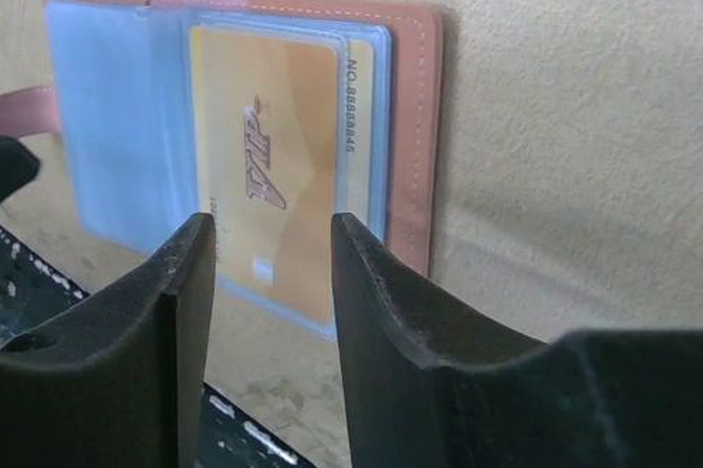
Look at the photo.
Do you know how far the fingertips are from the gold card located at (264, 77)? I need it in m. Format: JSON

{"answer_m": 0.046}

